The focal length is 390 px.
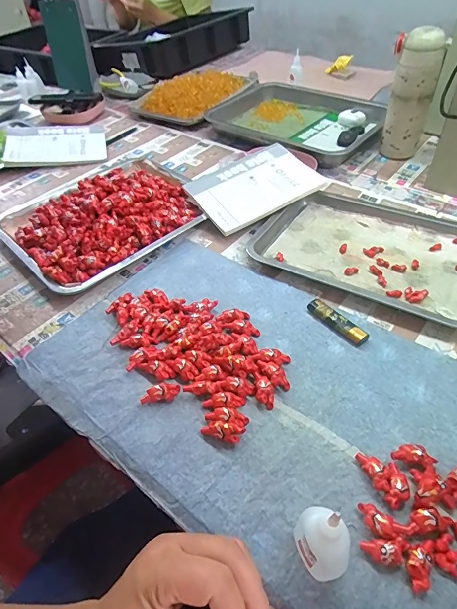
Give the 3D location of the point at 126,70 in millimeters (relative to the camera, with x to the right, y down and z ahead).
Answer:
(-285, -655, 1085)

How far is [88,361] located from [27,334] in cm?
9.8

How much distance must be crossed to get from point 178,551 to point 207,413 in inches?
6.34

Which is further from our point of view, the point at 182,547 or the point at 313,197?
the point at 313,197

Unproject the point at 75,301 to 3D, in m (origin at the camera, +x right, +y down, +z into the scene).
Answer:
(-0.208, -0.004, 0.526)

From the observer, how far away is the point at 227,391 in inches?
15.94

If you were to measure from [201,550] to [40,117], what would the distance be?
110.1cm

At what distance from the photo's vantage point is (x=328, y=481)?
0.352m

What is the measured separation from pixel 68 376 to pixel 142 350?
0.088 metres

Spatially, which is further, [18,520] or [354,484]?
[18,520]

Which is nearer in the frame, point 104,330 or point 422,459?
point 422,459

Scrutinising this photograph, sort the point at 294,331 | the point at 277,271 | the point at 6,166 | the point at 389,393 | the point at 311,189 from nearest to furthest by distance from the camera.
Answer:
the point at 389,393, the point at 294,331, the point at 277,271, the point at 311,189, the point at 6,166

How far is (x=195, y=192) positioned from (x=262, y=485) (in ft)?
1.510

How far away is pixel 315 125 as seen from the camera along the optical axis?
85.4 cm

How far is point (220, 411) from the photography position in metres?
0.388

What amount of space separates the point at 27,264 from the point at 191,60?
0.918 metres

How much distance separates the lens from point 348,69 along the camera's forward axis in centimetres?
105.0

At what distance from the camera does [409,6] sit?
189.2cm

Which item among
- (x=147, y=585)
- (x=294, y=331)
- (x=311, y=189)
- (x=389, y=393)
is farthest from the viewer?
(x=311, y=189)

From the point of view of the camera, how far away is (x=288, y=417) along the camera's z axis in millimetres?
395

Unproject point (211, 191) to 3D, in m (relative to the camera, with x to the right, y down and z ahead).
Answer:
(-0.028, -0.186, 0.642)

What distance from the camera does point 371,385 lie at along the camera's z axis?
0.415 m

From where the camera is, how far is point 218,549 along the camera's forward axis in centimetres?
24.3
